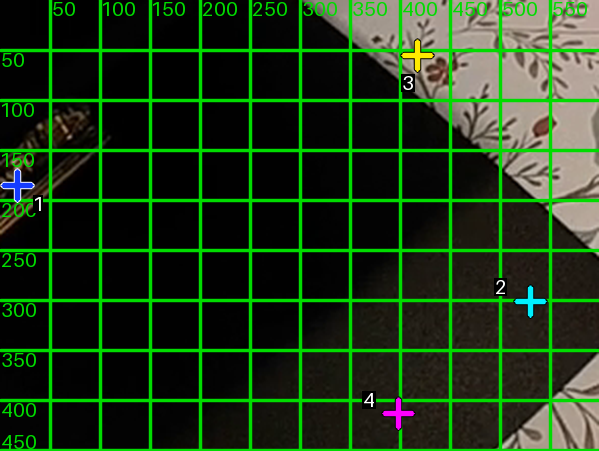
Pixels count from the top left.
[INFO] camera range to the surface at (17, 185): 30.6 cm
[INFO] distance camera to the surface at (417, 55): 27.0 cm
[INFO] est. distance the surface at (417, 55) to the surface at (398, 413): 14.0 cm
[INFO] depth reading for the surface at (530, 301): 21.9 cm
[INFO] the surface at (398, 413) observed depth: 21.9 cm
